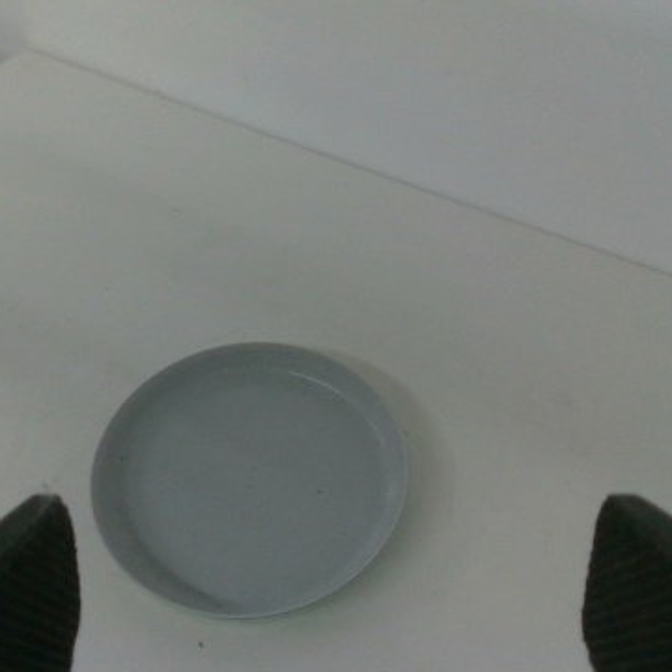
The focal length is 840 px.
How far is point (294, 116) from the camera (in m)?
0.71
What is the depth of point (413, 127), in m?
0.65
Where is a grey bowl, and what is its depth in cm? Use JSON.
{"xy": [249, 475], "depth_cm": 51.5}
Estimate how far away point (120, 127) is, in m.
0.74
